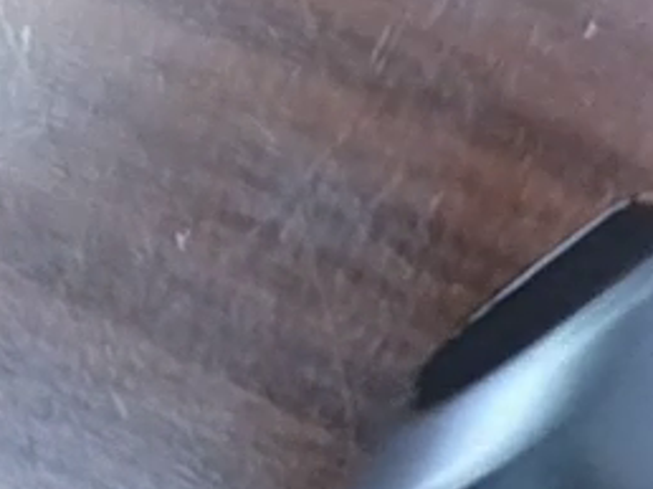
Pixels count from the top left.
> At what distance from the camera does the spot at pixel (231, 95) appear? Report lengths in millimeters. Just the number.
100
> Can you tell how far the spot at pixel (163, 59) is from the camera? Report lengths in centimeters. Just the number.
10.1
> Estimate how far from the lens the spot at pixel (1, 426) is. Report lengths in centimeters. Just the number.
10.6
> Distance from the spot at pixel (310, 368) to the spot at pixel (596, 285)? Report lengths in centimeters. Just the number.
4.1
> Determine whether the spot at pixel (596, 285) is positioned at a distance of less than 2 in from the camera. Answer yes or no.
No
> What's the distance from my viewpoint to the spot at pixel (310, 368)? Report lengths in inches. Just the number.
3.9
